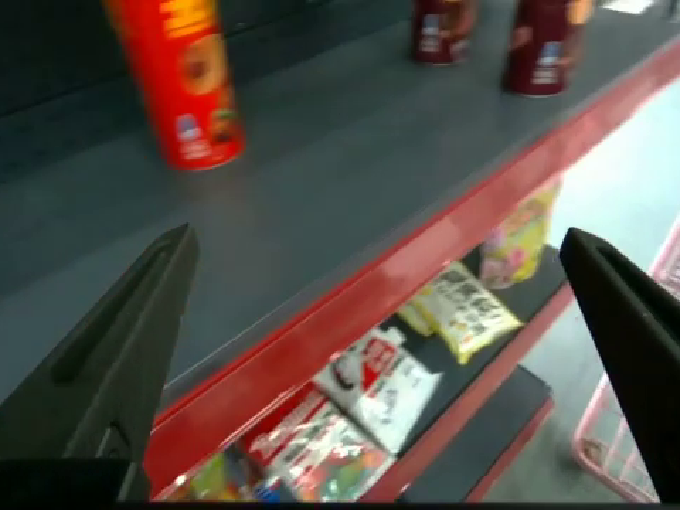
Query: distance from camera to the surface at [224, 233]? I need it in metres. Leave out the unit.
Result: 0.342
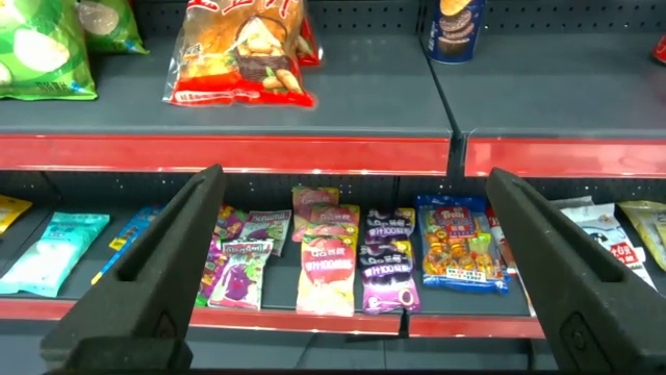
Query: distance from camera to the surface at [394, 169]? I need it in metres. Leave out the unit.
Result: 0.369
